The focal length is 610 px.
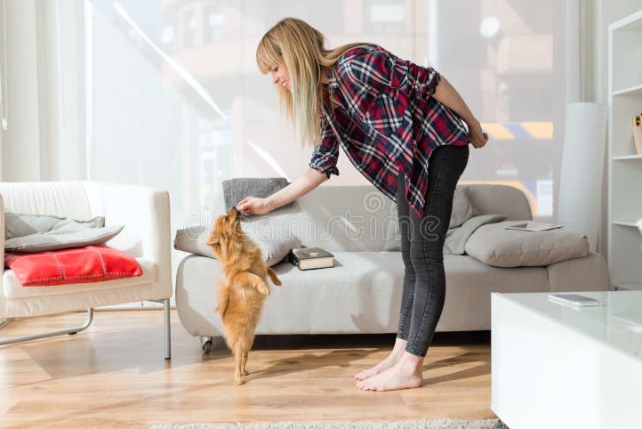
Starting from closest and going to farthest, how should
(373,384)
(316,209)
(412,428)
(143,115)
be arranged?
(412,428), (373,384), (316,209), (143,115)

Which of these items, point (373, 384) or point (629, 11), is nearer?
point (373, 384)

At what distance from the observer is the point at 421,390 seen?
2124 mm

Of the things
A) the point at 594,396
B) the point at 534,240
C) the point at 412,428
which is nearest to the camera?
the point at 594,396

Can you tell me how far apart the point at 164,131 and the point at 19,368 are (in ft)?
5.82

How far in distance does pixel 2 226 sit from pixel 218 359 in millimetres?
990

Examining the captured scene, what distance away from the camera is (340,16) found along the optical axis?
3846 mm

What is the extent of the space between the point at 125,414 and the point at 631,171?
123 inches

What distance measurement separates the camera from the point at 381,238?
3240mm

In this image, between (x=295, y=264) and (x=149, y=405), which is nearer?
(x=149, y=405)

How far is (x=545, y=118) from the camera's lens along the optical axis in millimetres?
3925

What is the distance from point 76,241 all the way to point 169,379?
66cm

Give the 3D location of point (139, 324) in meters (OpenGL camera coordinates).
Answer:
(-0.98, -0.59, -3.30)

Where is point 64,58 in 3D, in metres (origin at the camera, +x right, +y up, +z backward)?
(-1.57, 0.95, -3.74)

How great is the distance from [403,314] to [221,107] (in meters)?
2.12

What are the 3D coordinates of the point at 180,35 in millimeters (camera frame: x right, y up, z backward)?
(-873, 1116, -3810)

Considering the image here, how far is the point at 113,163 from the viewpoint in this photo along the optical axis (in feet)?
12.4

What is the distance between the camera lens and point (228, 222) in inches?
87.5

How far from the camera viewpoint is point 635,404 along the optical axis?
3.42 ft

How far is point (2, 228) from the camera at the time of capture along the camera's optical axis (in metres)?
2.21

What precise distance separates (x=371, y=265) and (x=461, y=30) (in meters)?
1.91

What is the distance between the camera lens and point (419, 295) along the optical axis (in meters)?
2.09

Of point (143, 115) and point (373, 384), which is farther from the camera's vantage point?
point (143, 115)
